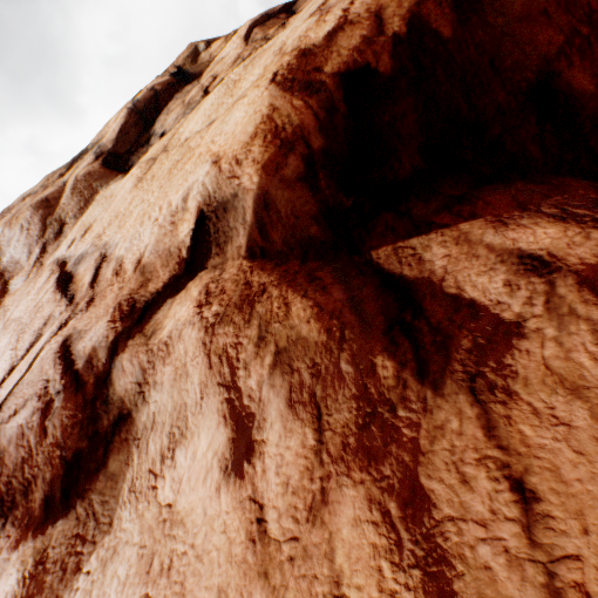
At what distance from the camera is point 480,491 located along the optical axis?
173cm

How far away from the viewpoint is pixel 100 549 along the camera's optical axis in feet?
9.30

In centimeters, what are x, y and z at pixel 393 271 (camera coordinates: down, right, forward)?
(-21, 73, 296)

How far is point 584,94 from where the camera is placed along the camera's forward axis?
3.54 m

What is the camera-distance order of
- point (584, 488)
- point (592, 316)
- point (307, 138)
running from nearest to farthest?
1. point (584, 488)
2. point (592, 316)
3. point (307, 138)

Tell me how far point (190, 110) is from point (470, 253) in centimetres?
588

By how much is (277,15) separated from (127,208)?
5.12 meters

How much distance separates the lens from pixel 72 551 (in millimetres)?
2901

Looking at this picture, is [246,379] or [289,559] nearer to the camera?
[289,559]

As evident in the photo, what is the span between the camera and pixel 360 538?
180cm

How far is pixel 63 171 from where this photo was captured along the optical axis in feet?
35.6

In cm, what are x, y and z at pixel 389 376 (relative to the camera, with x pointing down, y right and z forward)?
(49, 56, 230)

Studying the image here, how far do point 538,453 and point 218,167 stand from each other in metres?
3.41

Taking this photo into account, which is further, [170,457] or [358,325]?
[170,457]

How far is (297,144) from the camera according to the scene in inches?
139

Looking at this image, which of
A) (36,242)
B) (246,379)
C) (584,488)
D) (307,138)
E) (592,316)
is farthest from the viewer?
(36,242)

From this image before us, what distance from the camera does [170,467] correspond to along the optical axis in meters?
2.78

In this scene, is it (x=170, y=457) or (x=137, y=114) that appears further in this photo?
(x=137, y=114)

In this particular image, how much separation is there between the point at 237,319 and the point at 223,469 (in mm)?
1083

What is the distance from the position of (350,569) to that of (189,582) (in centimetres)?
109

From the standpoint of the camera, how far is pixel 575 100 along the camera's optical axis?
3.52 metres

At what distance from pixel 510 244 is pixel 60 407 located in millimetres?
4065

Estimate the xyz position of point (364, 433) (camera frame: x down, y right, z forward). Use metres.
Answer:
(0.79, 0.38, 2.16)
